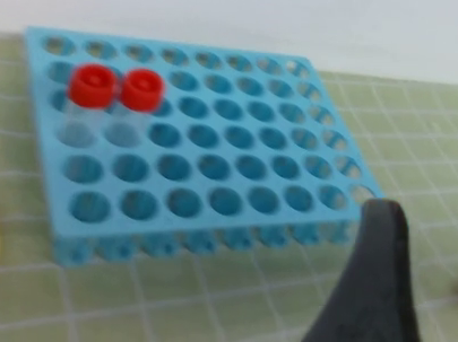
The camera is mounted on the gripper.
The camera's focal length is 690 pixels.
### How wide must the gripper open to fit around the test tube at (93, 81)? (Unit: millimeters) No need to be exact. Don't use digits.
twenty-four millimetres

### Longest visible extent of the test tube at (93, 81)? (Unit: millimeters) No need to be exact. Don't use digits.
sixty-two millimetres

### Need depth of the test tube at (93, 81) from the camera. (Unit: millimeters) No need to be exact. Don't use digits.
four hundred sixty millimetres

